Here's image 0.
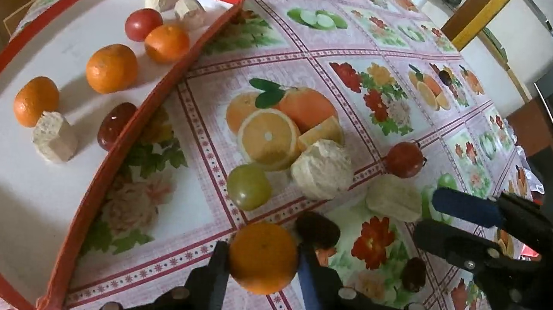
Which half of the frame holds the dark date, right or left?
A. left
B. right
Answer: A
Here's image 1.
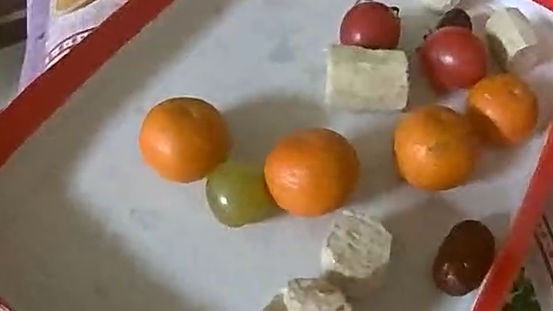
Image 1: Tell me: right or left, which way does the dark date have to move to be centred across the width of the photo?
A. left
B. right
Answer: A
